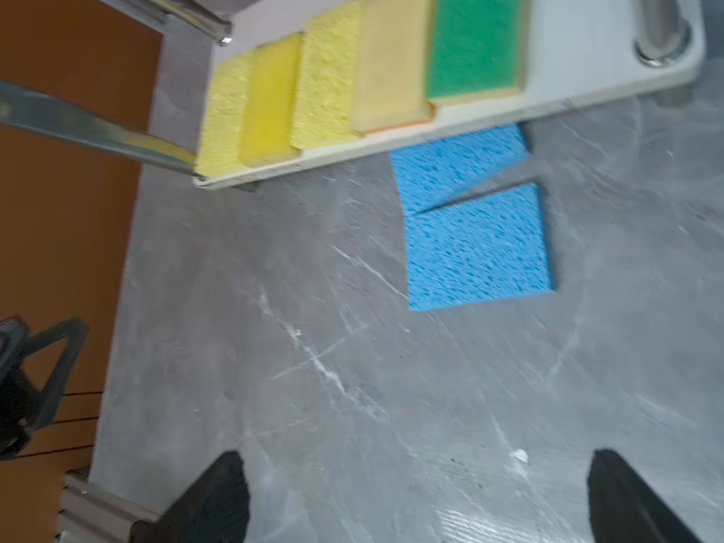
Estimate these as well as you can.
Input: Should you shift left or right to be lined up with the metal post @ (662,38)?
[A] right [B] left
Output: A
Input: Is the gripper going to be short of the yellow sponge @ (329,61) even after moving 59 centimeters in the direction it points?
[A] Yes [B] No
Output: B
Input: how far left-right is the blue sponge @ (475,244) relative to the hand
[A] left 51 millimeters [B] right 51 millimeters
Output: B
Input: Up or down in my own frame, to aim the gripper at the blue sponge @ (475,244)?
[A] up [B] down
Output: B
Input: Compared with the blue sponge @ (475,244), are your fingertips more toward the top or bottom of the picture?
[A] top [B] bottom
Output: B
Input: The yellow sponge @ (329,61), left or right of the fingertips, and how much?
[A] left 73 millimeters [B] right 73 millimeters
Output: A
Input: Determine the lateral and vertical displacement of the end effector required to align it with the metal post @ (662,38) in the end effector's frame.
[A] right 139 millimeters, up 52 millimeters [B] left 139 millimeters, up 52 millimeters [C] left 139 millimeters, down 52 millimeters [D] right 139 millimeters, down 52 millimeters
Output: A
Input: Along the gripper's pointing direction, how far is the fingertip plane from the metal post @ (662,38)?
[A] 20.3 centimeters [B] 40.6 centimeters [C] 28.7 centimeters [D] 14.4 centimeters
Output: A
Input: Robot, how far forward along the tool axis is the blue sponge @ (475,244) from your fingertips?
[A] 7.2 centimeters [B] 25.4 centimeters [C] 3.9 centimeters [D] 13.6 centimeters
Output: B
